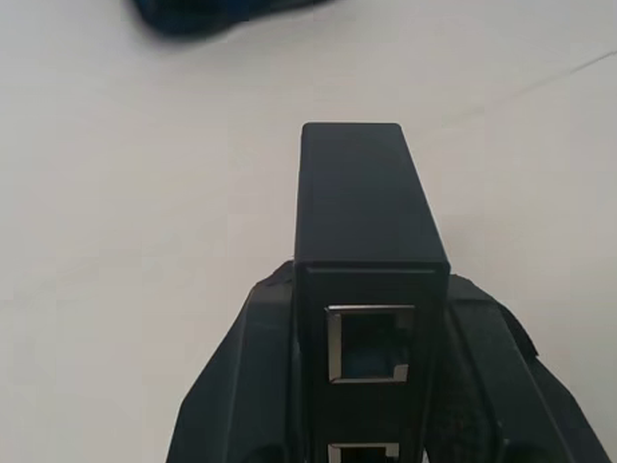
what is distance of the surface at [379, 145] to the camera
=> roughly 3.7 inches
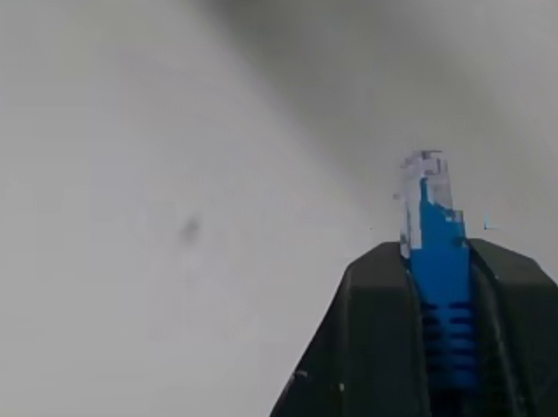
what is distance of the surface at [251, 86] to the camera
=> roughly 7.7 inches
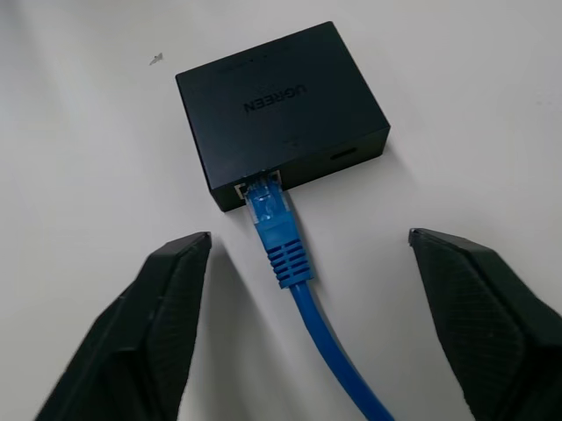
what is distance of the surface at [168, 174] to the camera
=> roughly 4.5 inches
